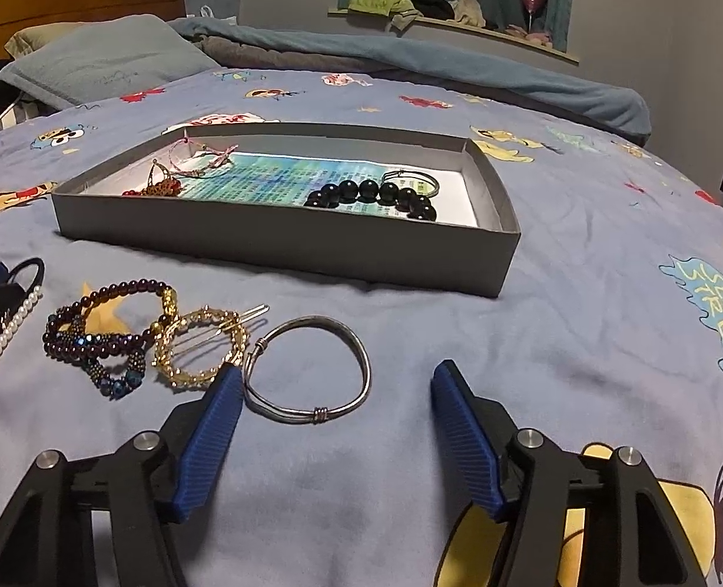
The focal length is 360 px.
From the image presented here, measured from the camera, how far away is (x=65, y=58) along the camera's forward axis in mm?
538

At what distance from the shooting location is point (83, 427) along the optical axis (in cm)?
10.1

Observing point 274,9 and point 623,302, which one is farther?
point 274,9

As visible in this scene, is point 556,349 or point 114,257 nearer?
point 556,349

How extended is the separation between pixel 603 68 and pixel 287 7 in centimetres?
209.3

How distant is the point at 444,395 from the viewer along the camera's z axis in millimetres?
107

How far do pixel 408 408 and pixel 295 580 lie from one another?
0.07 meters

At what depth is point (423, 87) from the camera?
94.1cm

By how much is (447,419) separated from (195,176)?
28.7cm

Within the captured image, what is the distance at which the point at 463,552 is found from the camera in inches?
3.11

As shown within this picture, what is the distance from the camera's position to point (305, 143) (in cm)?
31.9

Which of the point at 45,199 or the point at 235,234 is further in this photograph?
the point at 45,199

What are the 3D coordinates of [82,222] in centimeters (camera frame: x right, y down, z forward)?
(-17.8, -4.4, 17.9)

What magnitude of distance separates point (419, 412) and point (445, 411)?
0.48 inches

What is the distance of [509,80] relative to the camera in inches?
37.12

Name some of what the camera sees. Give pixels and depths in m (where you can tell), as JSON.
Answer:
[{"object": "gold hoop clip", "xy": [201, 352]}, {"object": "black bead bracelet", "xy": [375, 193]}, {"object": "silver bangle", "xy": [306, 371]}, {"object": "wooden headboard", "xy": [16, 5]}, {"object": "grey box", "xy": [280, 247], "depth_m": 0.168}]

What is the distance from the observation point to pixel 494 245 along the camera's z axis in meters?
0.15

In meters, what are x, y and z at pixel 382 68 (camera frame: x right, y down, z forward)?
(0.082, -0.730, 1.017)
